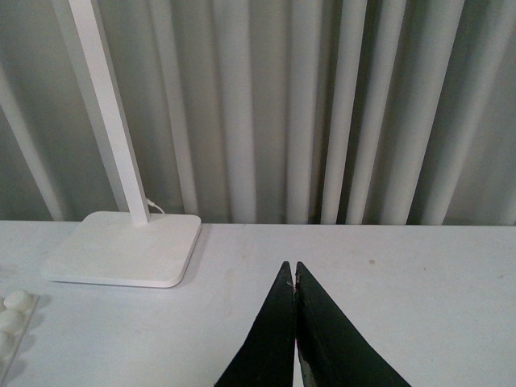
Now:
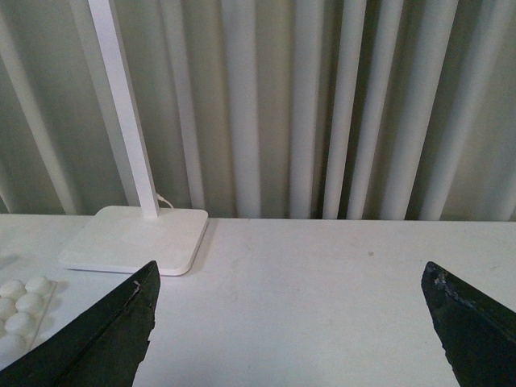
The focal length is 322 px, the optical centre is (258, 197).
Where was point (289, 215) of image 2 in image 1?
[286, 220]
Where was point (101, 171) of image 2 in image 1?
[89, 174]
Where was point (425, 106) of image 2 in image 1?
[429, 107]
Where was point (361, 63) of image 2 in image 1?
[362, 61]
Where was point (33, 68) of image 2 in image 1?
[12, 65]
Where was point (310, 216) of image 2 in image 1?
[307, 221]
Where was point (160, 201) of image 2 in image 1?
[150, 207]
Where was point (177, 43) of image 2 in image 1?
[166, 39]
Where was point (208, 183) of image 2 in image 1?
[201, 186]
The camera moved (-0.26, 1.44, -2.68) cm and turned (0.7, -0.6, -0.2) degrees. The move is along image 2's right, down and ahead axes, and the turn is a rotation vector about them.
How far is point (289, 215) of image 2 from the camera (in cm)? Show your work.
In image 1: (286, 220)
Lens distortion: small
Corrected for the turn = (286, 220) rotated by (-0.7, 0.6, 0.2) degrees = (289, 224)
Shift in y = 224 − 215 = 9 px, too small to triangulate
Depth ≈ 65.8 cm
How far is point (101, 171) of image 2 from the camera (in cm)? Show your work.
In image 1: (89, 174)
Lens distortion: small
Corrected for the turn = (89, 174) rotated by (-0.7, 0.6, 0.2) degrees = (93, 177)
Shift in x = 93 − 101 = -8 px, too small to triangulate
Depth ≈ 63.0 cm
